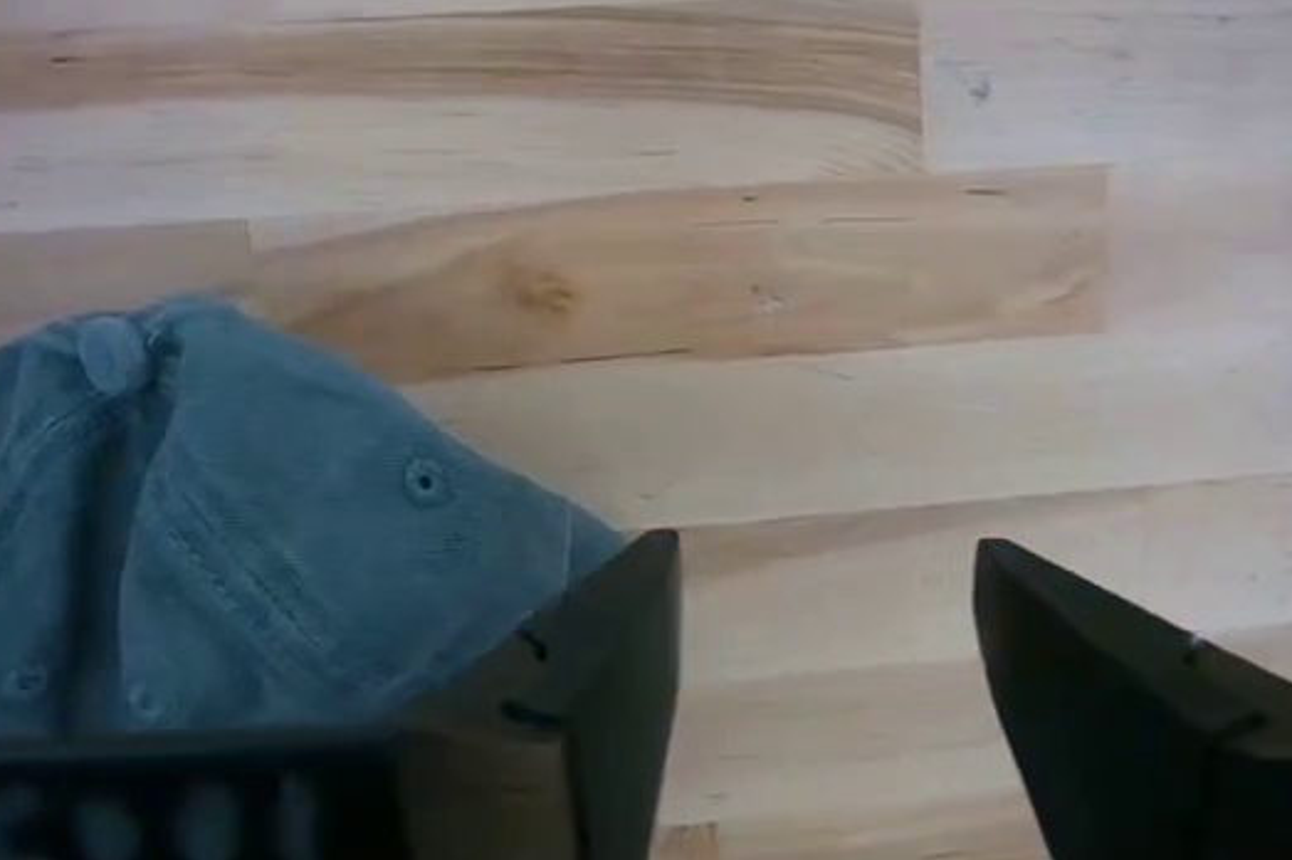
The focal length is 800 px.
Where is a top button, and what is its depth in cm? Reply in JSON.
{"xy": [112, 352], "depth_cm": 17.7}
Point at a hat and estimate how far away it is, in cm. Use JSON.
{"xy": [255, 557], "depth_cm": 17.9}
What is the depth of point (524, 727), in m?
0.060
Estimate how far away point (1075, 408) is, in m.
0.255
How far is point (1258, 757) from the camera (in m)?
0.054
